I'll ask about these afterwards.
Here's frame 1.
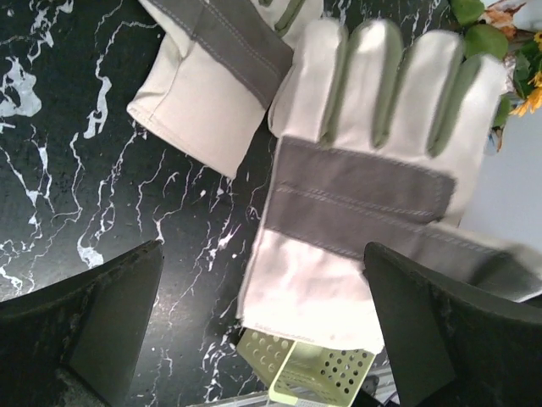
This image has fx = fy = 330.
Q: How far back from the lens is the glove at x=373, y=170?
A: 0.225 meters
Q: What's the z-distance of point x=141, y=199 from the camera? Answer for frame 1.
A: 0.313 meters
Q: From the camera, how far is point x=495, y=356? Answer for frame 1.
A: 0.065 meters
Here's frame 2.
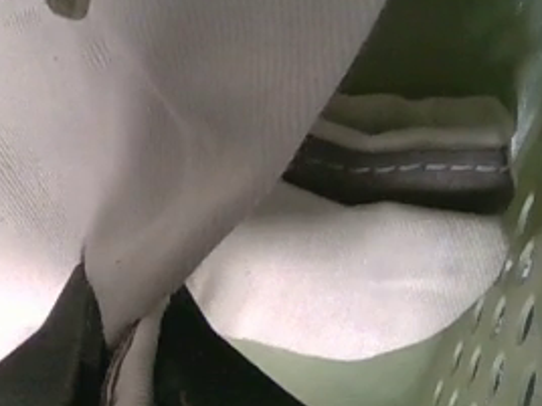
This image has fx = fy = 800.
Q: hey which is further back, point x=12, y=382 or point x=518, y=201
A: point x=518, y=201
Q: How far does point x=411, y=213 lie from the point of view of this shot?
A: 0.152 meters
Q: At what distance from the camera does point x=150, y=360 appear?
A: 0.098 meters
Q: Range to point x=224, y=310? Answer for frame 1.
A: 0.408 meters
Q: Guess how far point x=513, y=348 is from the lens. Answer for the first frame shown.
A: 0.060 meters
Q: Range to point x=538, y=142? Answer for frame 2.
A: 0.149 meters
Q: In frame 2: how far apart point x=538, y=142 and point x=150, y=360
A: 0.086 meters
